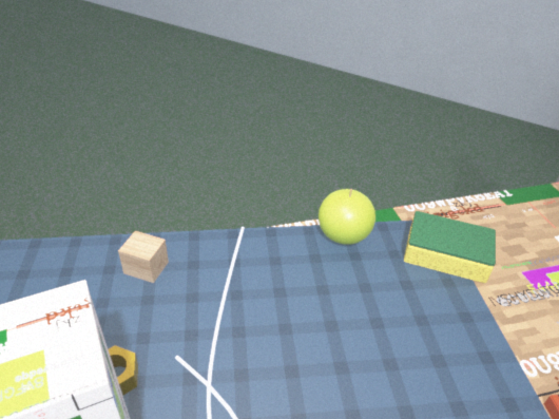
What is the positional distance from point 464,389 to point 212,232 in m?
0.323

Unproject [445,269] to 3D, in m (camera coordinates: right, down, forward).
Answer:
(0.189, 0.068, 0.561)

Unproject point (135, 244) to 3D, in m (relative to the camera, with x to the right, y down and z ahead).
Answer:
(-0.159, 0.039, 0.529)

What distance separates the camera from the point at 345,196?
1.857 ft

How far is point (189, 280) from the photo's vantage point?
54.1 centimetres

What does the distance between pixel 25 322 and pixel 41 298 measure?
1.6 cm

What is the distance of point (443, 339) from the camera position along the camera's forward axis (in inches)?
19.57

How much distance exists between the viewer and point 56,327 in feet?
0.819

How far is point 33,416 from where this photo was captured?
0.719 feet

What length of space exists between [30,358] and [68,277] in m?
0.322

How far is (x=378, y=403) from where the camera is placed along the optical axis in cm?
44.1

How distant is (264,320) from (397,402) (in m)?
0.148

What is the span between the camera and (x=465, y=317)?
519 mm

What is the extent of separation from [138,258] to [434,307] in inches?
12.65

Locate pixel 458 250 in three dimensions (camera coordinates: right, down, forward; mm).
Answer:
(198, 46, 546)

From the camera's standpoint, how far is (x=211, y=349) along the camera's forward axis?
0.472 meters

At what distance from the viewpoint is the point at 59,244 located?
575 mm
